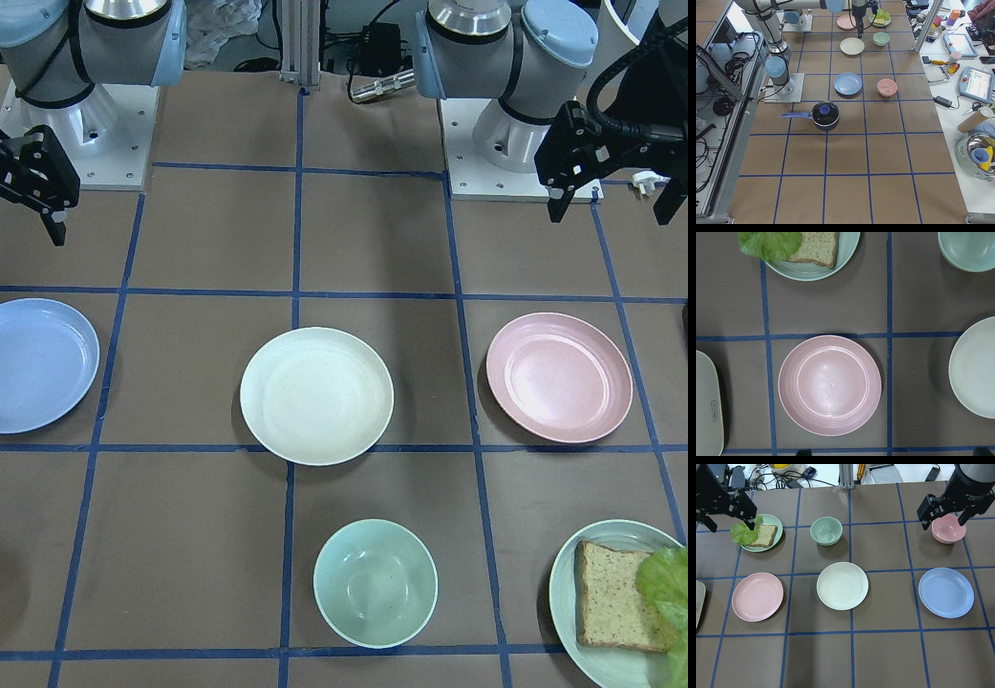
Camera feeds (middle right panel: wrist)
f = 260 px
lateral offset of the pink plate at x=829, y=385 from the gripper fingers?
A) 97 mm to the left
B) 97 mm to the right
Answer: A)
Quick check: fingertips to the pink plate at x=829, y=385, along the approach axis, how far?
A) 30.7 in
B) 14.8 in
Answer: B)
